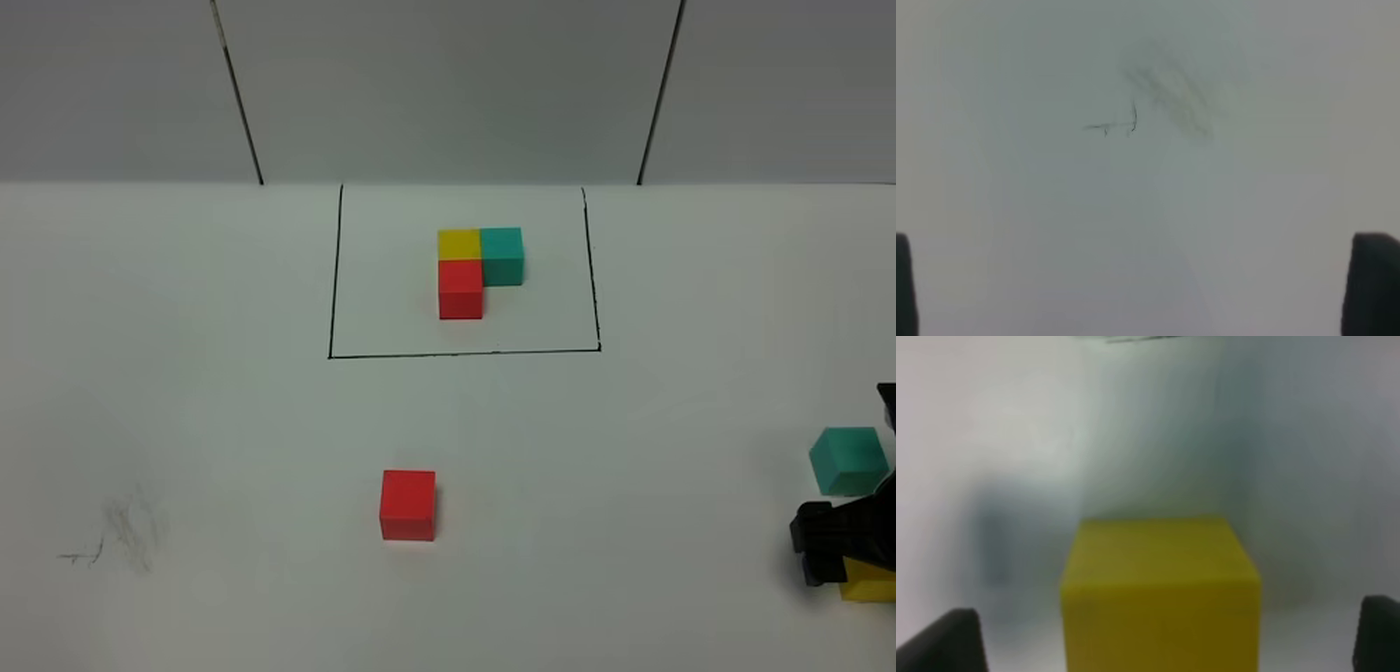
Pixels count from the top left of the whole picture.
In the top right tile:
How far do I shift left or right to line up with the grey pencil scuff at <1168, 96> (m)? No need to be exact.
Close to 0.03 m right.
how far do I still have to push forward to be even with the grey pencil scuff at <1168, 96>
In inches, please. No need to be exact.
11 in more.
